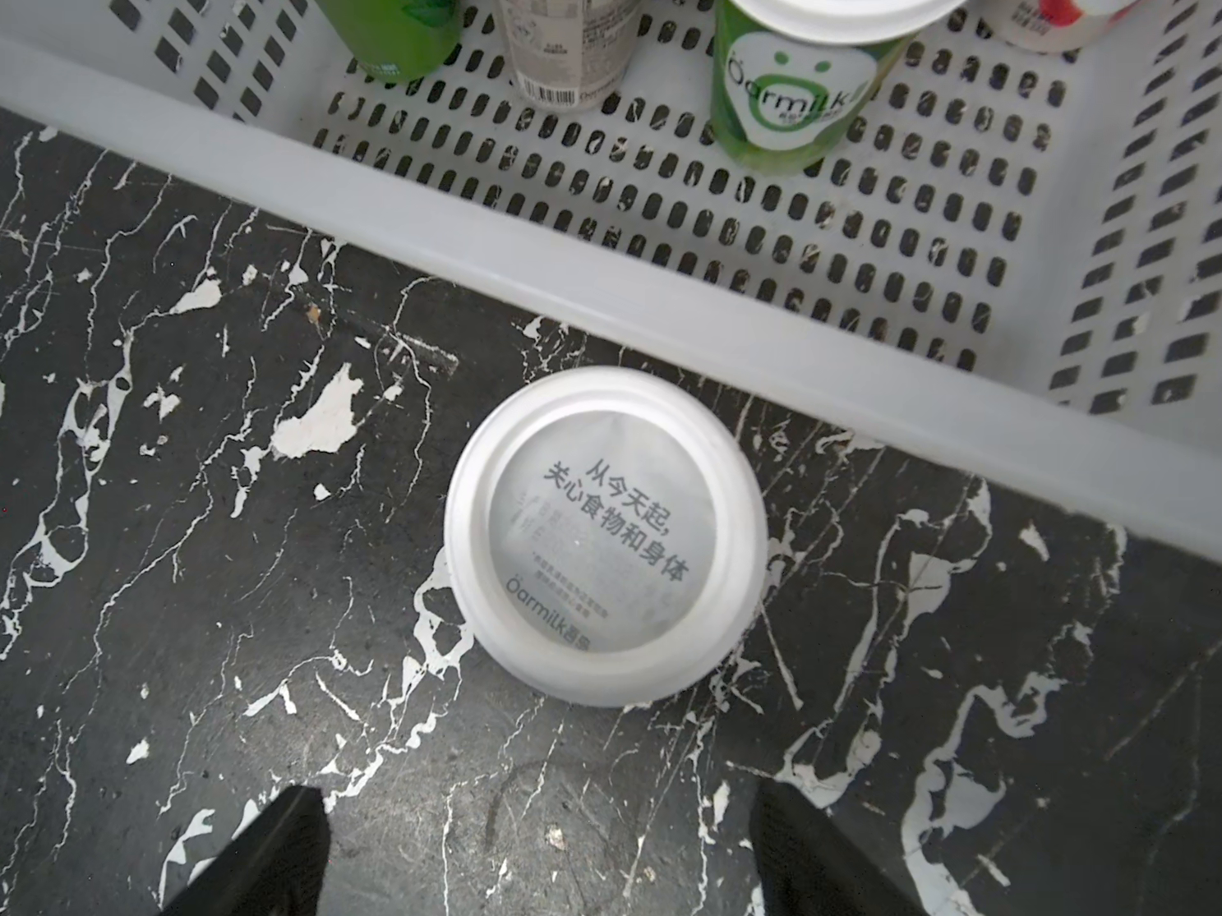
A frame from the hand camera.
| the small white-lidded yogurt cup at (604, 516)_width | 0.067 metres |
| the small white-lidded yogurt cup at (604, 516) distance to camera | 0.126 metres |
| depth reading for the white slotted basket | 0.176 metres |
